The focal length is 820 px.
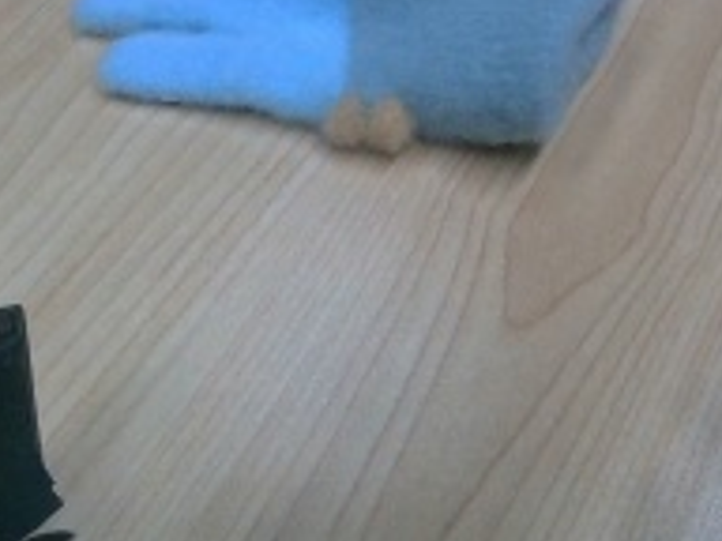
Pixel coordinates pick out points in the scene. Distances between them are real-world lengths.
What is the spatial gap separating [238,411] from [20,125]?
3.72 inches

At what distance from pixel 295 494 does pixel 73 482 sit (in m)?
0.036

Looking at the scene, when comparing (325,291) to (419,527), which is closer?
(419,527)

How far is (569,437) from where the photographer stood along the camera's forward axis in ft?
0.419

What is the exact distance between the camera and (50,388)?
0.457ft

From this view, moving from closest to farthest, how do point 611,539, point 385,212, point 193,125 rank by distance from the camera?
point 611,539 → point 385,212 → point 193,125

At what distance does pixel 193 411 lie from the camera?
13.5cm

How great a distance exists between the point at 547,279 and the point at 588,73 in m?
0.059

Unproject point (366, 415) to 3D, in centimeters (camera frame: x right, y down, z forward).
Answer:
(0.1, 2.4, 13.2)

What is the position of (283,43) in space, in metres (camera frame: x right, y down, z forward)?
(-0.017, -0.050, 0.182)

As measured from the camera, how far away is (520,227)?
0.157 meters

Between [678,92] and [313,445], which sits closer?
[313,445]

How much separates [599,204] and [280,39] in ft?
0.257

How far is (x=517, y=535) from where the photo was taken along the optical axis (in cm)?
11.8

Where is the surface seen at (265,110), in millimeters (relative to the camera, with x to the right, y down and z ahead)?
(-21, -34, 180)

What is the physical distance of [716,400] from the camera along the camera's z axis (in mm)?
130

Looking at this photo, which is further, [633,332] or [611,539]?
[633,332]

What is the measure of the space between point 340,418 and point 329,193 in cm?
5.2

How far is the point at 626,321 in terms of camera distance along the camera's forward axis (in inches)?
5.56

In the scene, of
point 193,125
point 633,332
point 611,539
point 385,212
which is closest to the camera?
point 611,539

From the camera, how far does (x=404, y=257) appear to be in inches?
6.04

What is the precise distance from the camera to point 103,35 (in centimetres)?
20.6

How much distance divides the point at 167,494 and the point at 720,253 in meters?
0.106
